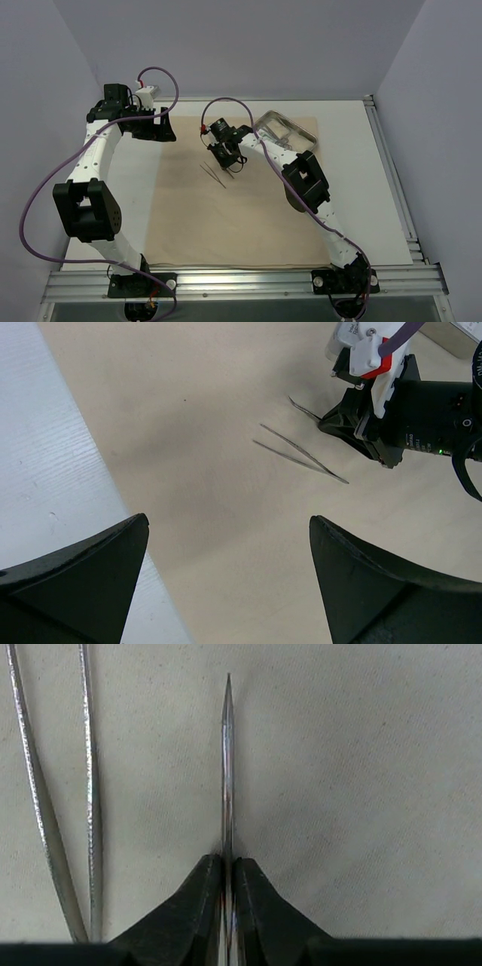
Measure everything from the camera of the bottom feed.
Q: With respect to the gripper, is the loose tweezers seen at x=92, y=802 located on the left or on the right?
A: Confirmed: left.
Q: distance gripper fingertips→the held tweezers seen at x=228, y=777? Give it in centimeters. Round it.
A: roughly 3 centimeters
